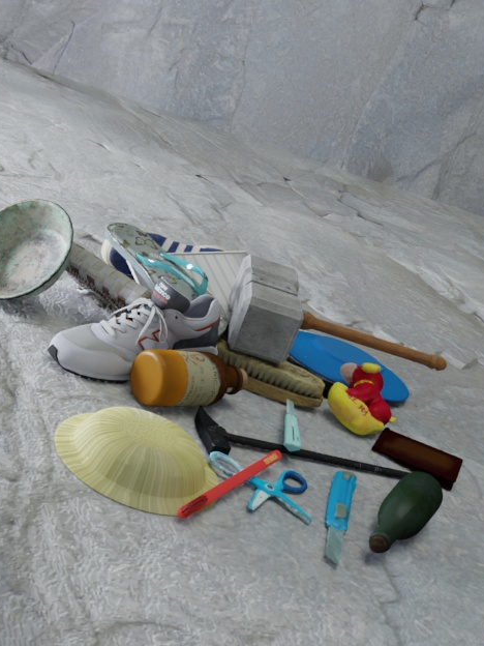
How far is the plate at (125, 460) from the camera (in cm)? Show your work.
Opposite edges: (64, 420), (205, 491)
Physical size across the view ~ 16.6 cm
Size in pixels = sqrt((205 - 64)**2 + (491 - 420)**2) = 158 px
Focal length ~ 950 px
Depth = focal length * physical size / size in pixels = 950 * 16.6 / 158 = 99.8 cm
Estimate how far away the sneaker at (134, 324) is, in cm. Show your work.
Opposite edges: (59, 365), (216, 300)
Physical size across the view ~ 21.2 cm
Size in pixels = sqrt((216 - 59)**2 + (365 - 300)**2) = 170 px
Depth = focal length * physical size / size in pixels = 950 * 21.2 / 170 = 118.5 cm
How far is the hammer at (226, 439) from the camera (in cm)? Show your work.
Opposite edges: (195, 413), (402, 477)
Physical size across the view ~ 26.8 cm
Size in pixels = sqrt((402 - 195)**2 + (477 - 413)**2) = 217 px
Depth = focal length * physical size / size in pixels = 950 * 26.8 / 217 = 117.3 cm
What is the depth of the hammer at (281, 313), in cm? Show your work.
Opposite edges: (228, 297), (446, 366)
Physical size across the view ~ 32.2 cm
Size in pixels = sqrt((446 - 228)**2 + (366 - 297)**2) = 229 px
Depth = focal length * physical size / size in pixels = 950 * 32.2 / 229 = 133.6 cm
